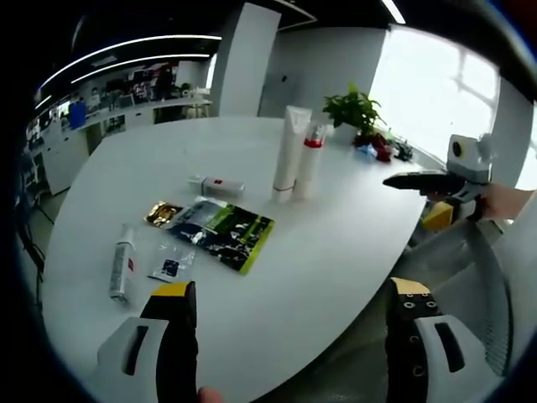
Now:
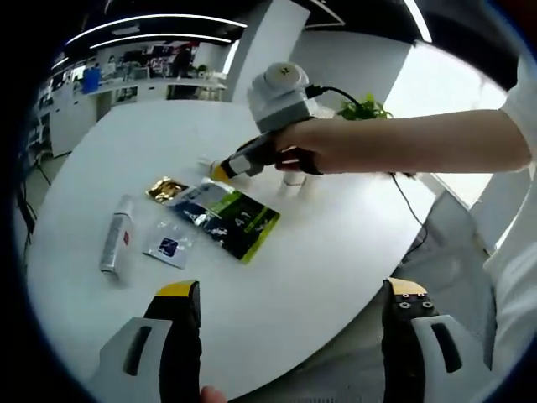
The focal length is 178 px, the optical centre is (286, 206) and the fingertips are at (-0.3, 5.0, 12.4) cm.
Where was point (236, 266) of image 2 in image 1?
[235, 278]
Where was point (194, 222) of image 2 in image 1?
[192, 241]
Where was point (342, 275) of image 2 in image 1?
[343, 273]
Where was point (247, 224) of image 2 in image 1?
[243, 235]
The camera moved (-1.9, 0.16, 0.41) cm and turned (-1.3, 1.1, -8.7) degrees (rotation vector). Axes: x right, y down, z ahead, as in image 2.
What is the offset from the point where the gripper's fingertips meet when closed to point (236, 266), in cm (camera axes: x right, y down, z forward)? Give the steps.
Match in image 1: (235, 278)
Lens distortion: too large to triangulate
Depth: about 20.3 cm
Right of the camera: about -6.1 cm
Down from the camera: about 7.3 cm
Offset = (right, down, depth) - fingertips = (-6.1, 7.3, 20.3) - (-0.3, 5.0, 12.4) = (-5.8, 2.3, 7.9) cm
If I closed now, would that point be between the fingertips? no
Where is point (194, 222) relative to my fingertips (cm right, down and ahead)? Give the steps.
Match in image 1: (192, 241)
Lens distortion: too large to triangulate
Depth: about 22.3 cm
Right of the camera: about -12.8 cm
Down from the camera: about 2.2 cm
Offset = (right, down, depth) - fingertips = (-12.8, 2.2, 22.3) - (-0.3, 5.0, 12.4) = (-12.5, -2.8, 9.9) cm
If I closed now, would that point be between the fingertips? no
